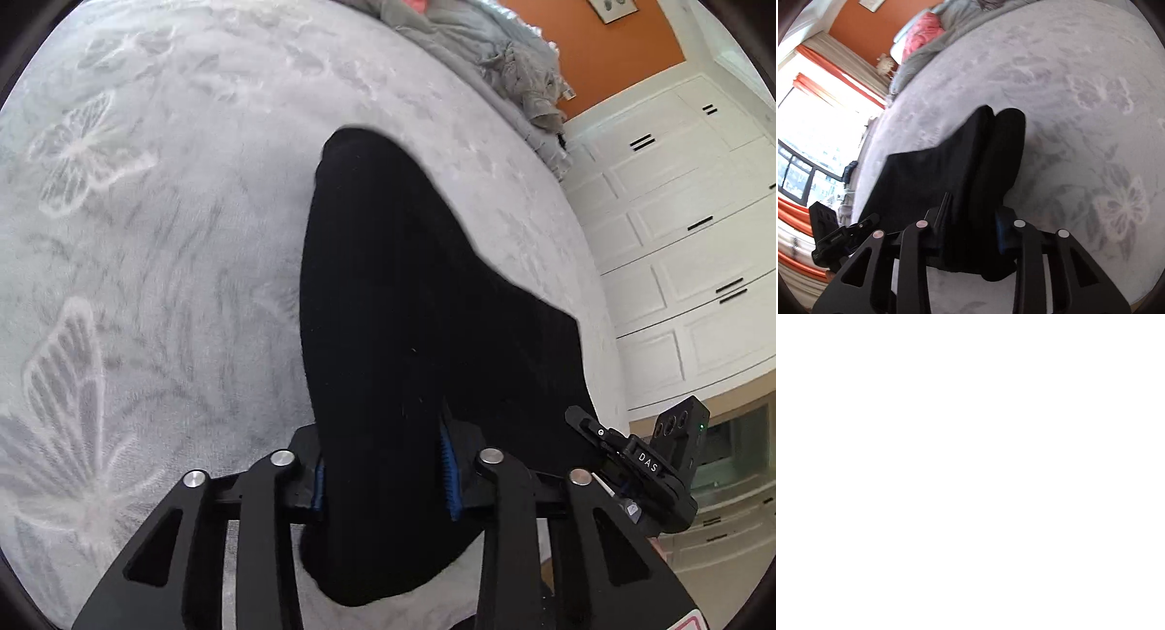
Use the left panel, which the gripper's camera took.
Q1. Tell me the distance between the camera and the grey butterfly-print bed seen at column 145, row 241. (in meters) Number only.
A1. 0.111

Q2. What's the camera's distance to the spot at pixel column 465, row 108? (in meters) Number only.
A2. 0.581

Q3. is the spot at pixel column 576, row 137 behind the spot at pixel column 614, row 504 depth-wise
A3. Yes.

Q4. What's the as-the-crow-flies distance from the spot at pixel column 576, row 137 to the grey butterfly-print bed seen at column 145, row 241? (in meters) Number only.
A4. 2.671

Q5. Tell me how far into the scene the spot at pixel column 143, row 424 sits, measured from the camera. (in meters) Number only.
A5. 0.091

